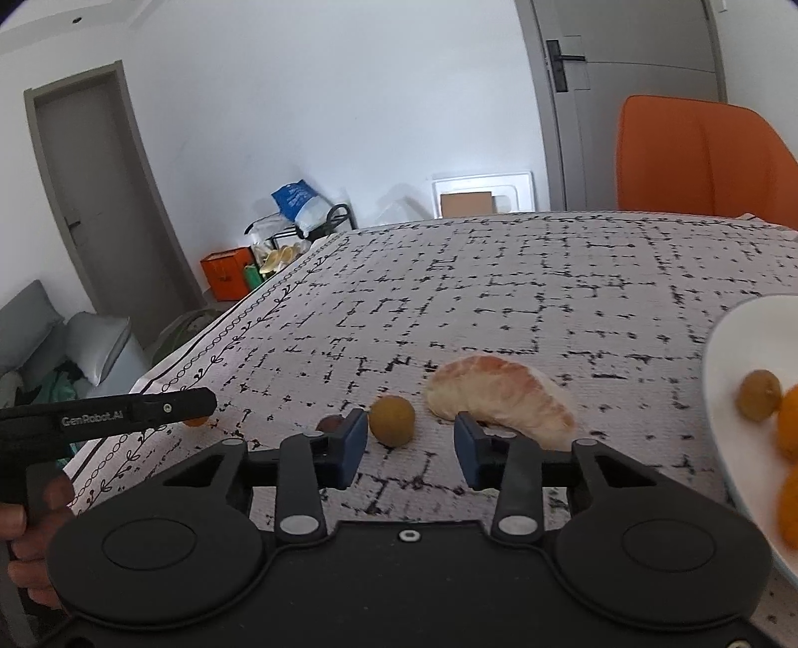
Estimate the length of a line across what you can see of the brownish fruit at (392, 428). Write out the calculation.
True size ≈ 2.7 cm
Edges: (392, 396), (392, 447)
Size in pixels = 447 - 396 = 51 px
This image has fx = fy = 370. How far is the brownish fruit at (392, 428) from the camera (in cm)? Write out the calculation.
Depth = focal length * true size / size in pixels = 370 * 2.7 / 51 = 19.6 cm
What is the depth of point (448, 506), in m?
0.154
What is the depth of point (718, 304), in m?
0.209
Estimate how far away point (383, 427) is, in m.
0.184
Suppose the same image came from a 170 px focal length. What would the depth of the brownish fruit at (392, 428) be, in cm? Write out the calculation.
Depth = focal length * true size / size in pixels = 170 * 2.7 / 51 = 9.0 cm
